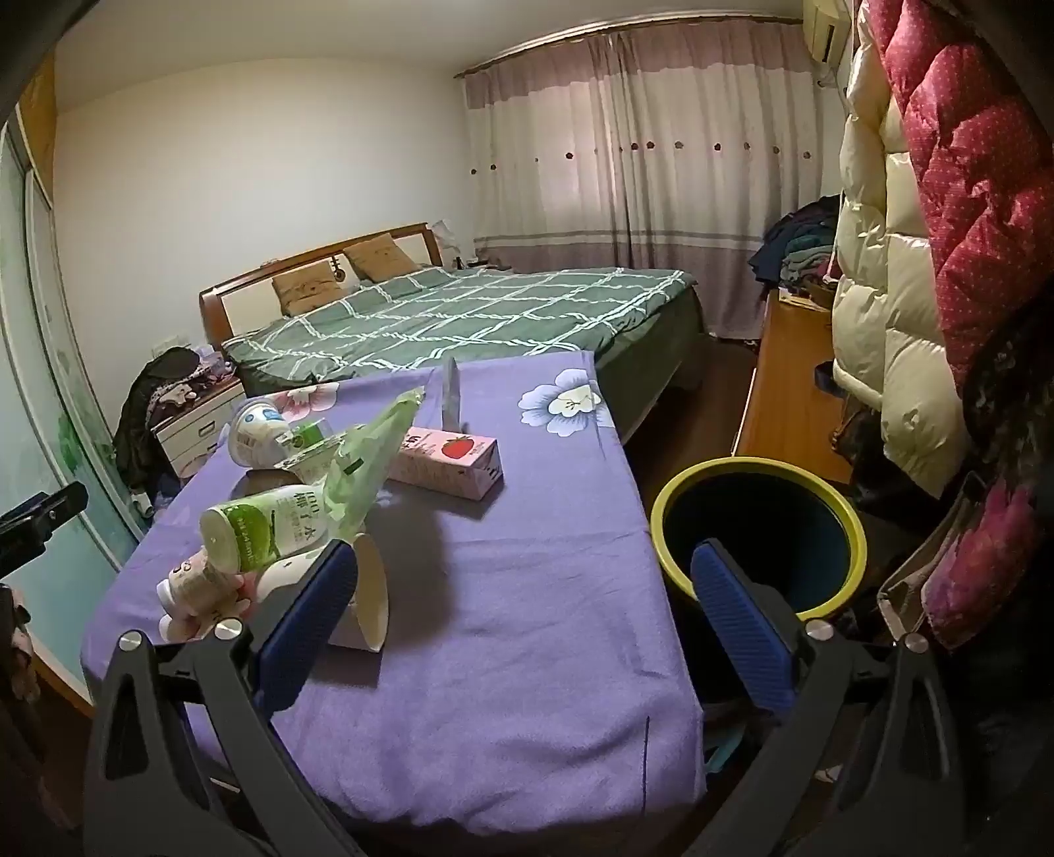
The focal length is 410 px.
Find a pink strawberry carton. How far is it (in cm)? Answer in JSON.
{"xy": [462, 465], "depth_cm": 34.7}
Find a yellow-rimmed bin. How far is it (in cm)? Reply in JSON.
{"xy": [796, 536], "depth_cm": 39.5}
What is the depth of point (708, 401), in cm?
203.3
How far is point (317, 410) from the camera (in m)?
0.599
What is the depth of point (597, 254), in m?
2.991
